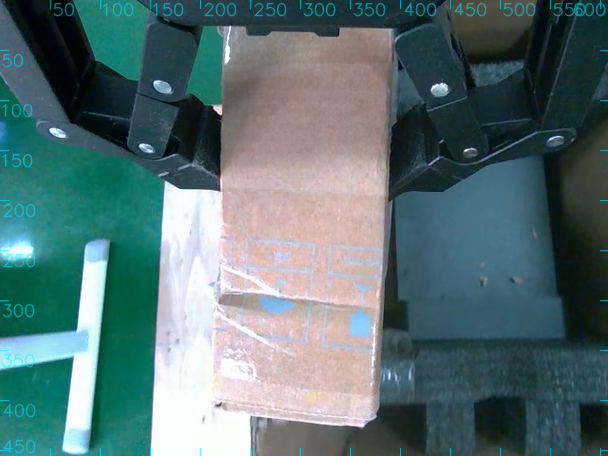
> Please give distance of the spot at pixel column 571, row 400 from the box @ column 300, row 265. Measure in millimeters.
298 mm.
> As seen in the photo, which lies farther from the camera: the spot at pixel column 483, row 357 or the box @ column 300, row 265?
The spot at pixel column 483, row 357.
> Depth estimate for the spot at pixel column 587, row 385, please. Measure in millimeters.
301 mm.
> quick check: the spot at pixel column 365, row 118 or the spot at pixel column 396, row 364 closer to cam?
The spot at pixel column 365, row 118.
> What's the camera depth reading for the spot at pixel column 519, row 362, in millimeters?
318 mm.
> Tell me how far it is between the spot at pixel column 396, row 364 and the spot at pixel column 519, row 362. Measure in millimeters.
97 mm.
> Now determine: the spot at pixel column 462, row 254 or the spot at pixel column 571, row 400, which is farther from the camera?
The spot at pixel column 462, row 254.
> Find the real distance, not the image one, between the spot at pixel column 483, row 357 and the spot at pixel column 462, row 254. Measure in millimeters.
143 mm.
